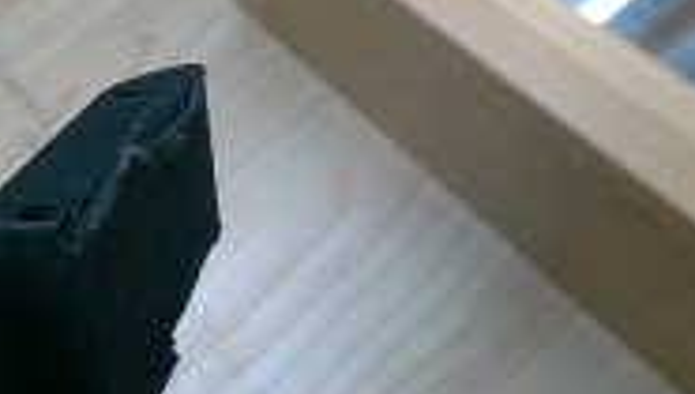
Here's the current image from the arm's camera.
Prompt: quick check: the spot at (5, 163) or the spot at (520, 129) closer to cam?
Response: the spot at (520, 129)

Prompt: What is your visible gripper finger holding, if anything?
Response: Nothing visible

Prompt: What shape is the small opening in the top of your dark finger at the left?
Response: Round

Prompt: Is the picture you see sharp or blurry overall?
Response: Soft and blurry

